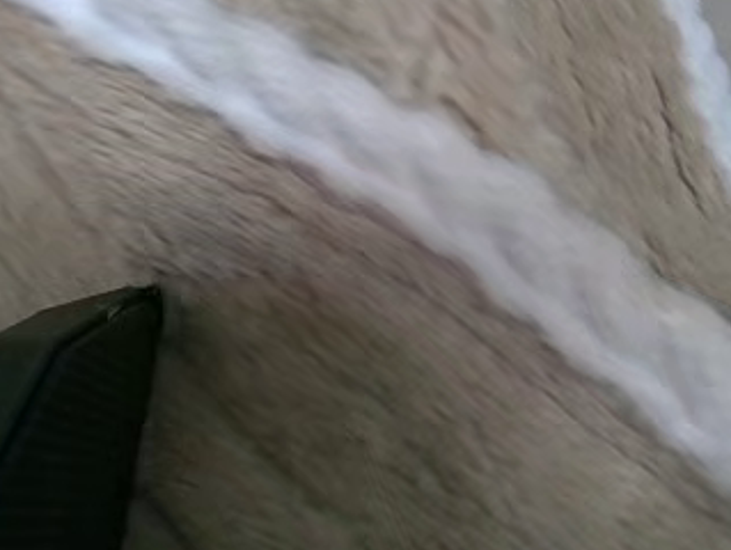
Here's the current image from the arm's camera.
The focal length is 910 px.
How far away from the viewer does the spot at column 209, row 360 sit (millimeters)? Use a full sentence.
From where the picture was taken, the spot at column 209, row 360 is about 92 mm away.
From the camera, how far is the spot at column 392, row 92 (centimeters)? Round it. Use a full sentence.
The depth of the spot at column 392, row 92 is 10 cm.
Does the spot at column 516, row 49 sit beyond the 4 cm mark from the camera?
yes
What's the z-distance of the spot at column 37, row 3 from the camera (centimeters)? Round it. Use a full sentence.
The spot at column 37, row 3 is at a depth of 10 cm.
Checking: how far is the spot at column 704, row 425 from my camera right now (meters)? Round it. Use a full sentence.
The spot at column 704, row 425 sits 0.08 m from the camera.
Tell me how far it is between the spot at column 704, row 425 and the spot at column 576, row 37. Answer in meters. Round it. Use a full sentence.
The actual distance between the spot at column 704, row 425 and the spot at column 576, row 37 is close to 0.05 m.
